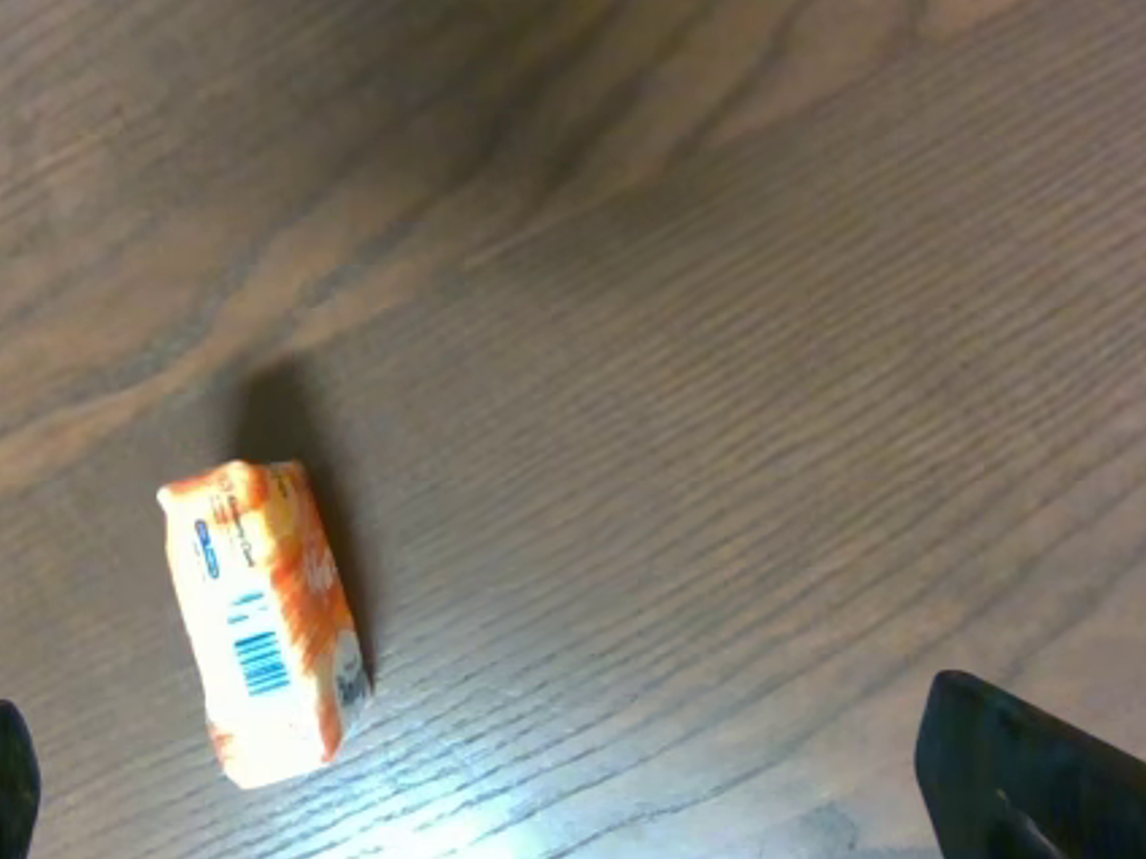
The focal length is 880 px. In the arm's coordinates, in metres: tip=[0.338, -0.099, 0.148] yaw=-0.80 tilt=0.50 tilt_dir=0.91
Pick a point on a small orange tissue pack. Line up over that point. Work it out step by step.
Small orange tissue pack: pixel (268, 622)
Spot straight below the gripper: (502, 601)
Offset right in the picture ≈ -0.053 m
Offset up in the picture ≈ 0.000 m
Picture right, in the arm's axes = (cos(yaw), sin(yaw)) = (cos(-0.80), sin(-0.80)) = (0.697, -0.717)
Picture up, in the arm's axes = (-sin(yaw), cos(yaw)) = (0.717, 0.697)
Move = offset right · picture right + offset up · picture up = -0.053 · (0.697, -0.717) + 0.000 · (0.717, 0.697) = (-0.037, 0.038) m
New position = tip + move = (0.338, -0.099) + (-0.037, 0.038) = (0.301, -0.061) m
Length of the move = √((-0.037)² + 0.038²) = 0.053 m
Lined up before the move (within 0.02 m)? 0.053 ≥ 0.02, so no
